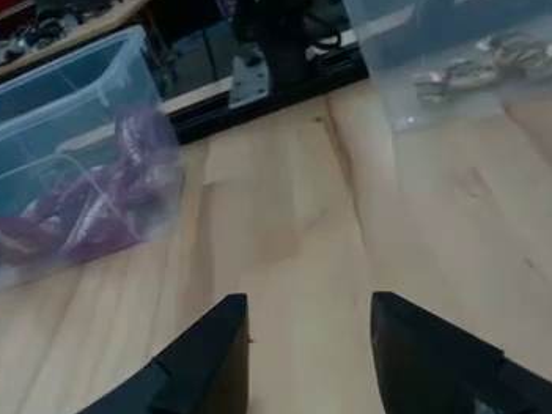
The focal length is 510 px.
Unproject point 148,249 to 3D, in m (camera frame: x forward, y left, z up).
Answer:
(0.456, 0.115, -0.039)

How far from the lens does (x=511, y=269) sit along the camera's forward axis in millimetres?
293

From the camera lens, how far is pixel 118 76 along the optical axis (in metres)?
0.398

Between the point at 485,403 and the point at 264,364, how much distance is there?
0.251 meters

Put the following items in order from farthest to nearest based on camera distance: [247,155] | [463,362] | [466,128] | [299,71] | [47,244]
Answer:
1. [299,71]
2. [247,155]
3. [47,244]
4. [466,128]
5. [463,362]

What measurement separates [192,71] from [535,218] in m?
3.276

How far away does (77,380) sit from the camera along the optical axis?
34.7 cm

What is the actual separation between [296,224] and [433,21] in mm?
182

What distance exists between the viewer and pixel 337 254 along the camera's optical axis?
0.357 metres

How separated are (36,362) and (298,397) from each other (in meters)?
0.222

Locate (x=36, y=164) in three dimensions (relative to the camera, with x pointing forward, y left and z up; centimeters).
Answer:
(41.0, 19.6, 3.5)

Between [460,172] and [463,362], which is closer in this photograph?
[463,362]

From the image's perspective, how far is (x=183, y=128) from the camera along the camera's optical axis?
61.1cm

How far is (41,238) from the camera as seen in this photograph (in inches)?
18.06

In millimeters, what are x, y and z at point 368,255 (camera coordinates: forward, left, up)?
(344, -62, -33)

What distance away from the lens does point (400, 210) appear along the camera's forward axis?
14.63 inches

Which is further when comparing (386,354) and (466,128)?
(466,128)

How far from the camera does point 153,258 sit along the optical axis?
1.443ft

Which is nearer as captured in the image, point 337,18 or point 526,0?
point 526,0

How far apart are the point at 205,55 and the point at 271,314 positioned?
3.351 metres

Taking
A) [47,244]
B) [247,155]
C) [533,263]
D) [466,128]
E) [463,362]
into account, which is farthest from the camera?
[247,155]

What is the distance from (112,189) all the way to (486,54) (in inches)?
12.71

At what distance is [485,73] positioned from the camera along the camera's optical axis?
0.415 meters
